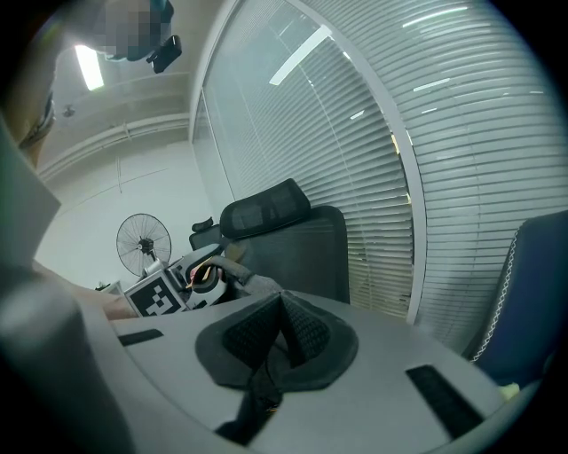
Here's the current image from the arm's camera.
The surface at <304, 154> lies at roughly 0.46 m from the camera.
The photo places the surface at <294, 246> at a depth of 0.44 m.
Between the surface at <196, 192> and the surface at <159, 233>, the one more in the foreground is the surface at <159, 233>.
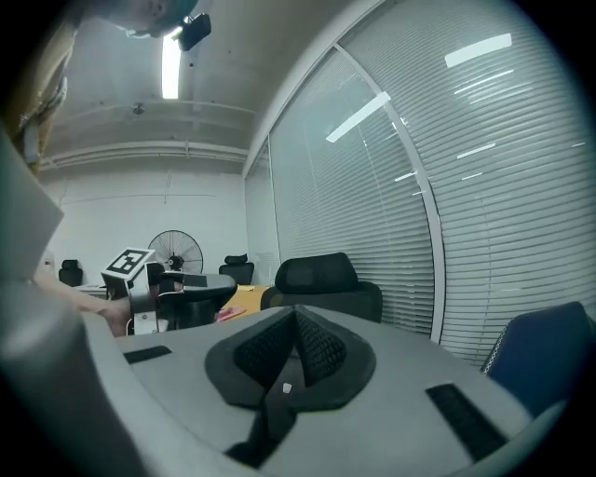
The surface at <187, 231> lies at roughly 1.80 m from the camera.
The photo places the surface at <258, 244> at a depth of 1.67 m.
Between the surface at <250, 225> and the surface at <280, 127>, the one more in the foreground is the surface at <280, 127>.
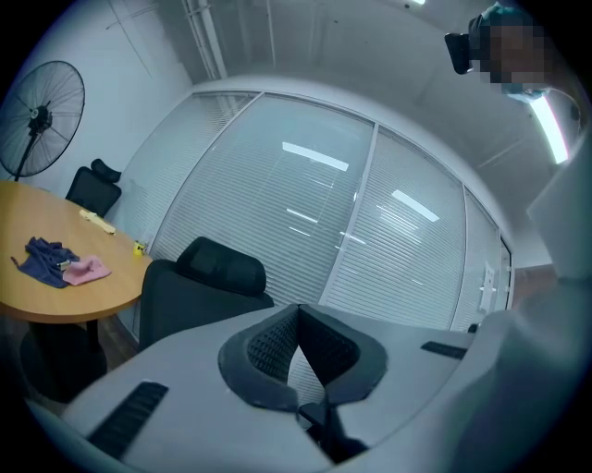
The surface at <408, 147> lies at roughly 0.88 m from the camera.
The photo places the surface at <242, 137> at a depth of 0.83 m.
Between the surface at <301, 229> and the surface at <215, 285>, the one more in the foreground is the surface at <215, 285>.
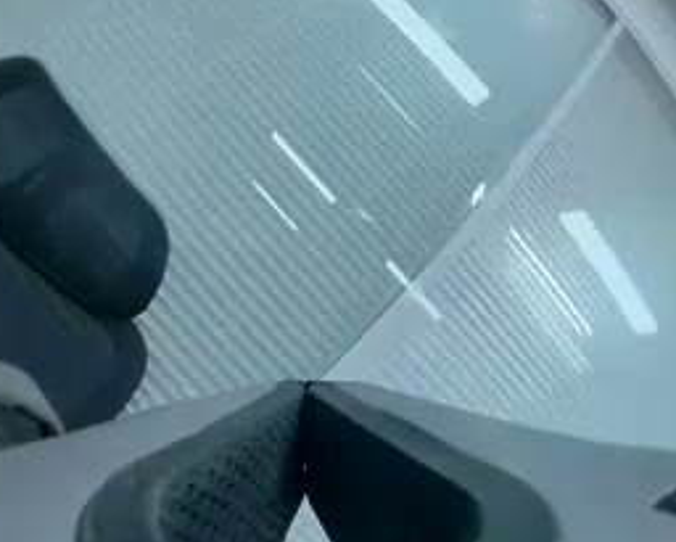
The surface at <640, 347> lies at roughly 0.89 m from the camera.
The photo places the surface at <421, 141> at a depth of 0.73 m.
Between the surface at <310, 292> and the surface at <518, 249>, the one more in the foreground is the surface at <310, 292>.
